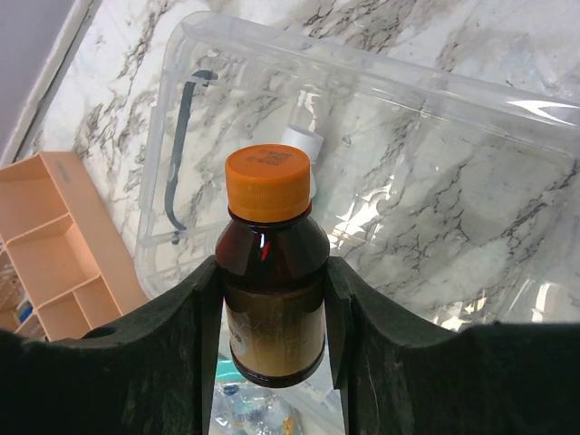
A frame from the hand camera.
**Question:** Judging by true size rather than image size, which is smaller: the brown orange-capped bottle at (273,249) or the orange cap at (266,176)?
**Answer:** the orange cap

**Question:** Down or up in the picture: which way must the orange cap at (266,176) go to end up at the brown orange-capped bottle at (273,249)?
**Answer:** down

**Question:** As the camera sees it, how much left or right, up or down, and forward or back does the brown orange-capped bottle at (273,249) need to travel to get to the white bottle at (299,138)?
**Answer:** 0.011 m to the right / 0.065 m up / 0.124 m forward

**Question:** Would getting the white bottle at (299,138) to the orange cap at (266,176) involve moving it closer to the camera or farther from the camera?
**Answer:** closer

